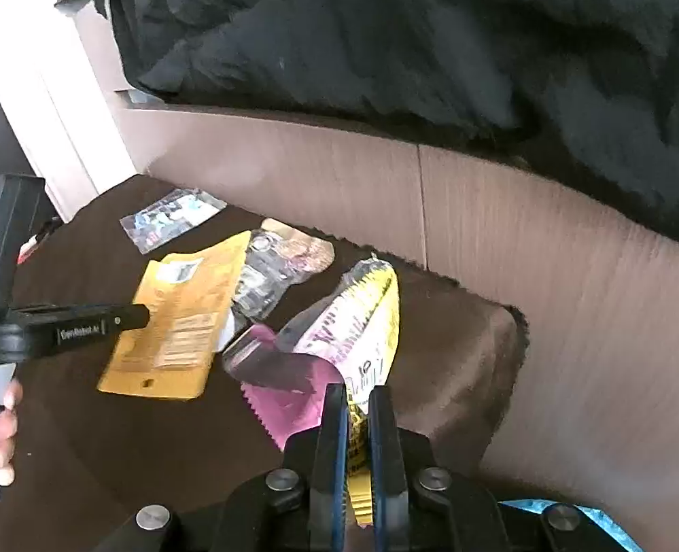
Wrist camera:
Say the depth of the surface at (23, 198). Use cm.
17.1 cm.

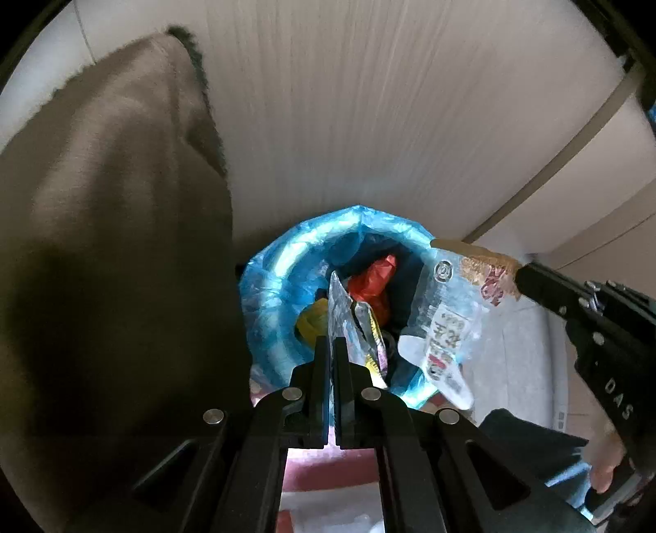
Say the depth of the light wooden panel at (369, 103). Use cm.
15.0 cm.

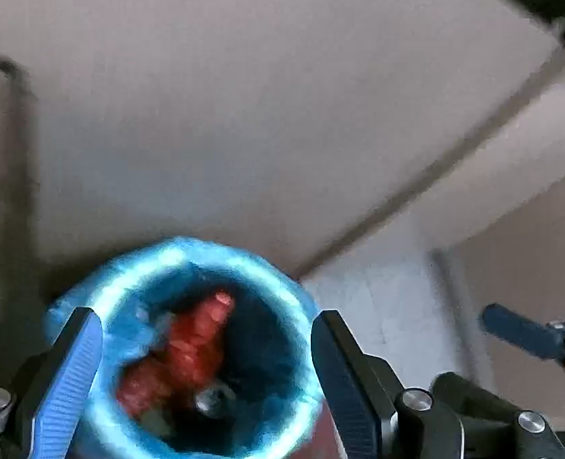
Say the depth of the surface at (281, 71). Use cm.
22.5 cm.

